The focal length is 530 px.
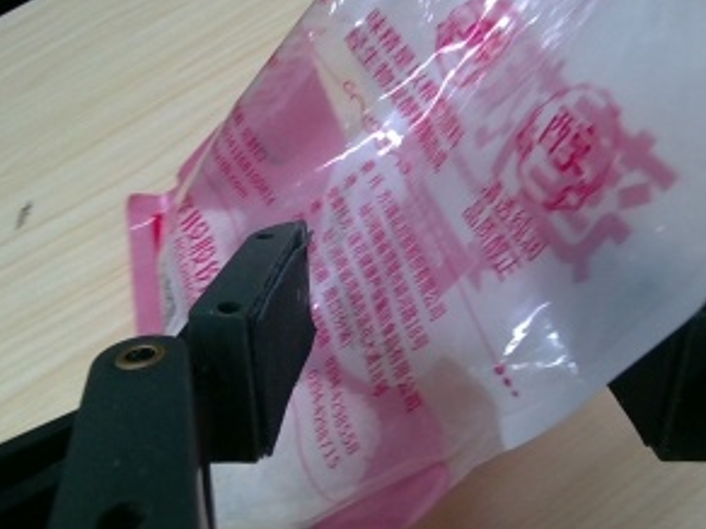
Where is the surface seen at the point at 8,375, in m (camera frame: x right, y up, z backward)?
(-0.124, -0.040, -0.205)

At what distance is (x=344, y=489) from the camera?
0.13 m

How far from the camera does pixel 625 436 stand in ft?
0.42

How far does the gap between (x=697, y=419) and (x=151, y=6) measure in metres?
0.36

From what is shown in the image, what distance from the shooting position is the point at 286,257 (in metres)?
0.09

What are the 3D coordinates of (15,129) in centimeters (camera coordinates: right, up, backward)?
(-17.7, 7.2, -29.6)

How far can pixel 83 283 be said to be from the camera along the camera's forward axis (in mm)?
218

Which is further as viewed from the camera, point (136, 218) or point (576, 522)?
point (136, 218)

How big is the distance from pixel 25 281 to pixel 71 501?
20.7cm

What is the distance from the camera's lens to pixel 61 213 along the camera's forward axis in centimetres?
24.6

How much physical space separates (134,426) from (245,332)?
19mm

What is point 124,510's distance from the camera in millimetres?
53

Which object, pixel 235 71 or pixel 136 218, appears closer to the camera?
pixel 136 218

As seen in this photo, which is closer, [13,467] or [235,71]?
[13,467]

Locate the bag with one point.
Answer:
(528, 201)

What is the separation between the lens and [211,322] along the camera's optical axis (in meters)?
0.08

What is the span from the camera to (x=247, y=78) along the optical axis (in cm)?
25.9

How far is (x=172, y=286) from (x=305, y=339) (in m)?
0.09
